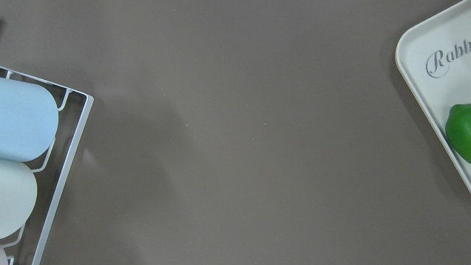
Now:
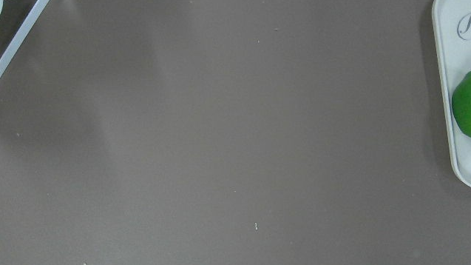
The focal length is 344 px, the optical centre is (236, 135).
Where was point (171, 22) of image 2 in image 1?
[175, 147]
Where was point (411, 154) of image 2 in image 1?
[429, 196]
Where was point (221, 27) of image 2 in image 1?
[218, 138]
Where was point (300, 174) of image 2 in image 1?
[330, 246]
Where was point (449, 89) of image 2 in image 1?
[441, 126]
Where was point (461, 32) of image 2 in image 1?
[432, 72]
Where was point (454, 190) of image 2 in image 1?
out of view
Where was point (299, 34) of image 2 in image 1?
[286, 122]
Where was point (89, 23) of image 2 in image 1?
[108, 170]
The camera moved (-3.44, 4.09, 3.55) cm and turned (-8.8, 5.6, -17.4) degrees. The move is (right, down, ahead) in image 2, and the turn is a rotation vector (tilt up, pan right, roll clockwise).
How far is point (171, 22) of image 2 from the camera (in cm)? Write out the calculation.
Same point in image 1: (175, 147)
Lens distortion: small
With the camera's turn undone = (175, 147) rotated by (8.8, -5.6, 17.4) degrees = (147, 70)
Disparity in y = 70 - 22 = 48 px
Pixels from centre = 70 - 135 = -65 px
Depth = (focal length * move down - pixels from centre * move ahead) / disparity = (344 * 4.09 - (-65) * 3.55) / 48 = (1406.96 - (-230.75)) / 48 = 1637.71 / 48 = 34.1 cm
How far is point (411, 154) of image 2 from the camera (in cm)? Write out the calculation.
Same point in image 1: (429, 196)
Lens distortion: small
With the camera's turn undone = (429, 196) rotated by (8.8, -5.6, 17.4) degrees = (366, 188)
Disparity in x = 366 - 411 = -45 px
Pixels from centre = 366 - 236 = 130 px
Depth = (focal length * move right - pixels from centre * move ahead) / disparity = (344 * (-3.44) - 130 * 3.55) / (-45) = (-1183.36 - 461.5) / (-45) = -1644.86 / (-45) = 36.6 cm
